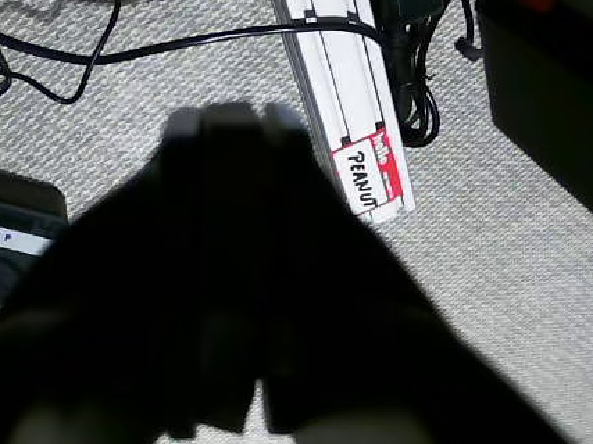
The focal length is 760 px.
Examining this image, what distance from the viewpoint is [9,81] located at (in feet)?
1.948

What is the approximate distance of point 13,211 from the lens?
24.97 inches

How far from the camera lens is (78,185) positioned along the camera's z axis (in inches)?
26.53

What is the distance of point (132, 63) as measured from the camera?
24.41 inches

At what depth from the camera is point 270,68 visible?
25.99 inches
